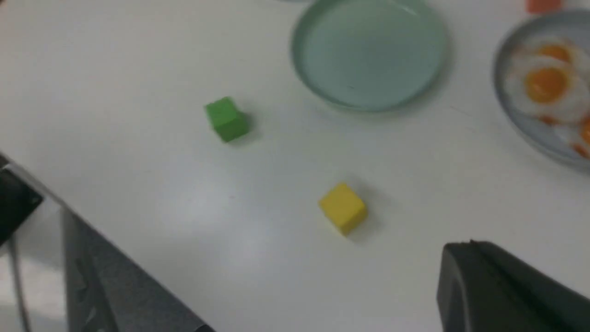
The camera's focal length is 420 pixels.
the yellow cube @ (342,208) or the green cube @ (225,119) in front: yellow cube
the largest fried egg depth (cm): 45.2
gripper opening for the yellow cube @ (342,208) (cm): 3.9
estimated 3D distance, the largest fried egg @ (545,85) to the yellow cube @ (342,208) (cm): 25.9
